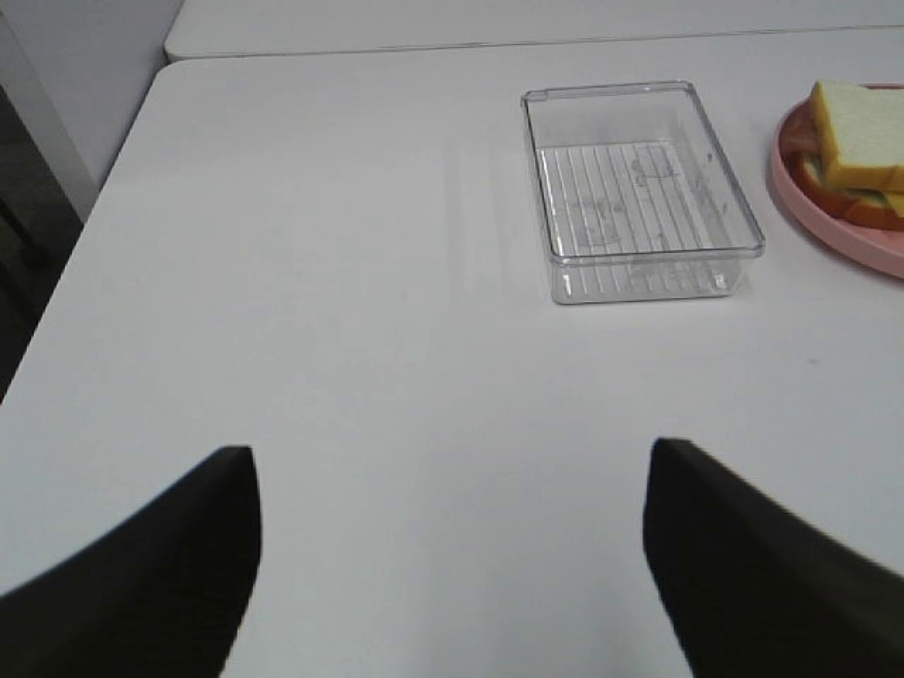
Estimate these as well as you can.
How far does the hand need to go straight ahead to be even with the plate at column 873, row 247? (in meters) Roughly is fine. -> 0.34 m.
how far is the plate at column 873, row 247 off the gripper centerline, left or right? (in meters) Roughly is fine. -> Right 0.28 m.
